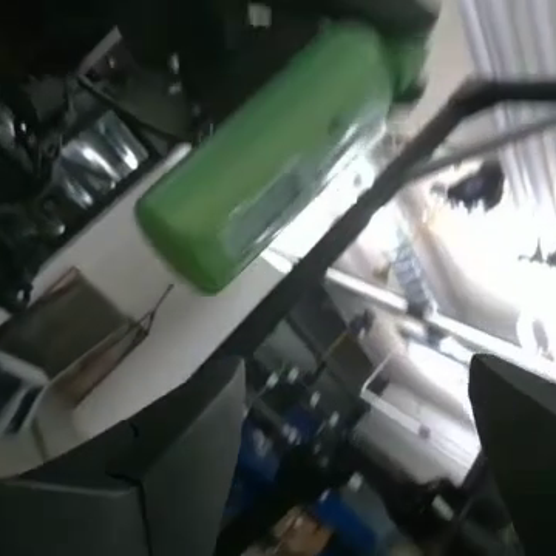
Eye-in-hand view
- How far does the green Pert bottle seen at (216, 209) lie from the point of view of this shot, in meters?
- Roughly 0.118 m.
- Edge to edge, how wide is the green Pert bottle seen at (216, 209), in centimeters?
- Roughly 2.9 cm.
